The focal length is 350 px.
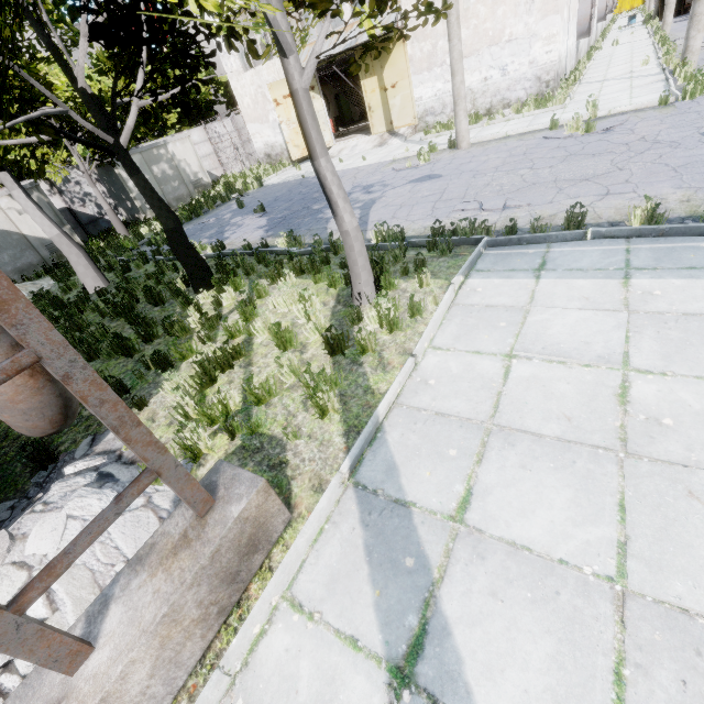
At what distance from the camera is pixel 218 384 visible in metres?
5.09

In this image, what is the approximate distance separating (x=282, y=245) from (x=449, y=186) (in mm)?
4856

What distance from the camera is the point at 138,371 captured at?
6.11 m

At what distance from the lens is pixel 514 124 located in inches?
542

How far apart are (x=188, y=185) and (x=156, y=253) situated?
12317 mm

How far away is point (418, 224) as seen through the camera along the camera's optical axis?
797 cm

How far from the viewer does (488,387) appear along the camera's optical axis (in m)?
3.65

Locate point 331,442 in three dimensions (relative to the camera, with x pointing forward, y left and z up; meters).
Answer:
(3.65, 0.21, -0.94)

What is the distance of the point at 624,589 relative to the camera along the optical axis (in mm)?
2121

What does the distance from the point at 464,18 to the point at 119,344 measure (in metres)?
19.3

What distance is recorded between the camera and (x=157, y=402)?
17.0 ft

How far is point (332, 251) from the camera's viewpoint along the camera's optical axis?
7.71 metres

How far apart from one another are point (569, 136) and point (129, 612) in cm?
1354

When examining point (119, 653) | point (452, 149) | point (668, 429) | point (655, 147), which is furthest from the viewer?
point (452, 149)

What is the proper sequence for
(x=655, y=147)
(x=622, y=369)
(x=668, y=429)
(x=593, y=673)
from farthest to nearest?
(x=655, y=147) → (x=622, y=369) → (x=668, y=429) → (x=593, y=673)

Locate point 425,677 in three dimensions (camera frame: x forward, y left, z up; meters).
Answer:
(2.06, -0.43, -1.90)

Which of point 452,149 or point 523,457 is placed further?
point 452,149

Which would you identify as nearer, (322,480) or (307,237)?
(322,480)

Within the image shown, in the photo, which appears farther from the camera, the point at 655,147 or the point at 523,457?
the point at 655,147

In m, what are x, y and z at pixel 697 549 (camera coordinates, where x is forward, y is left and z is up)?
(2.14, -2.10, -1.20)

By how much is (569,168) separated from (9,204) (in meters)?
21.5

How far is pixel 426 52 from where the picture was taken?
16.8 m

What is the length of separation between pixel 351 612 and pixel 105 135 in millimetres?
8405
